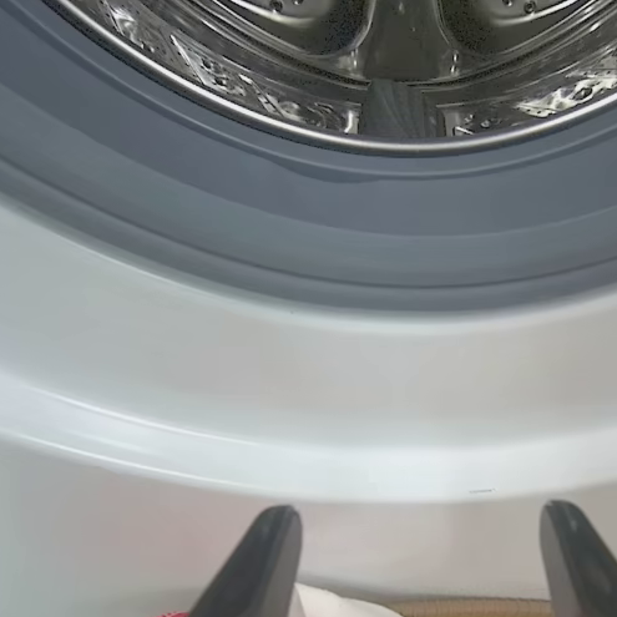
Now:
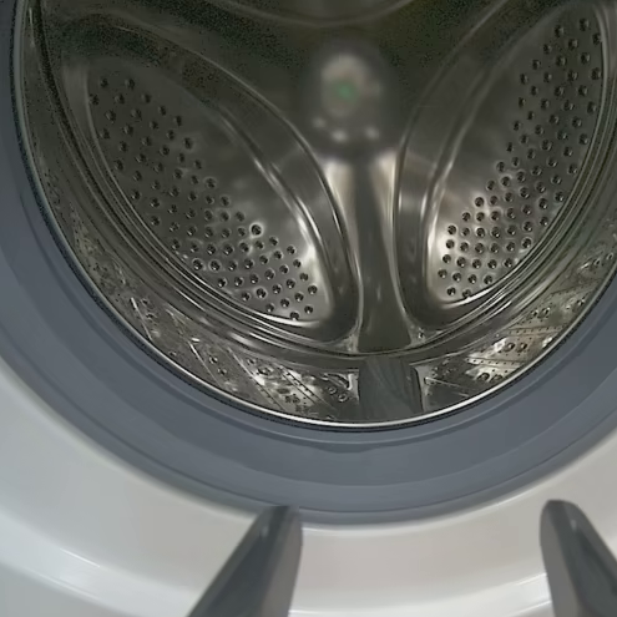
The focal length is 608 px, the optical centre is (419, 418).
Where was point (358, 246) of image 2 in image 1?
out of view
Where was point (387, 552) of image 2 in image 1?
[381, 367]
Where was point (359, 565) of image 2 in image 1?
[333, 382]
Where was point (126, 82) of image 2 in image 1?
out of view
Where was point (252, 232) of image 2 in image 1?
out of view
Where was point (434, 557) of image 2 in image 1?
[458, 384]
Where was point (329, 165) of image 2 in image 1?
out of view
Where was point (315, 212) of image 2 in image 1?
out of view
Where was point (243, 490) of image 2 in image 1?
[118, 215]
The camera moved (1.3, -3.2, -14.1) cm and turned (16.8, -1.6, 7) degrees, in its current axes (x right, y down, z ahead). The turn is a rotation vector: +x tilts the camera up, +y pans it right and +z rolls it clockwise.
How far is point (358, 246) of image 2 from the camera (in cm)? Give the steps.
Match in image 1: out of view, so can't triangulate
Depth by eye ≈ 58.5 cm
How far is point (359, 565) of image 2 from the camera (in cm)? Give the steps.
Match in image 1: (333, 382)
Lens distortion: small
With the camera's turn undone = (333, 382) rotated by (-16.8, 1.6, -7) degrees = (355, 573)
Shift in y = 573 − 565 = 8 px, too small to triangulate
Depth by eye ≈ 34.1 cm
